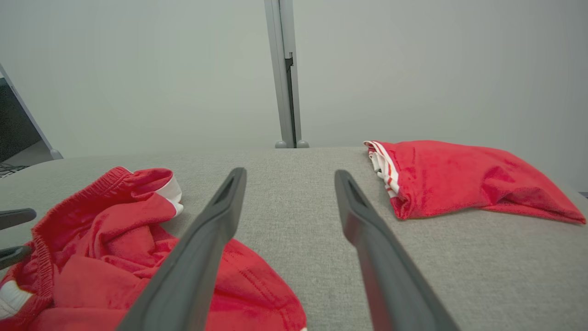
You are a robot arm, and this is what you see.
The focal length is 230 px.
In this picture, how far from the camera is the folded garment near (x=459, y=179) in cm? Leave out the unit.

25.7

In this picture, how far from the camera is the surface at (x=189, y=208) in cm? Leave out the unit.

28.2

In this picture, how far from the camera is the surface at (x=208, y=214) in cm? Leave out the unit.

7.8

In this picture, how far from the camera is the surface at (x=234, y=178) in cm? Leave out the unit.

9.7

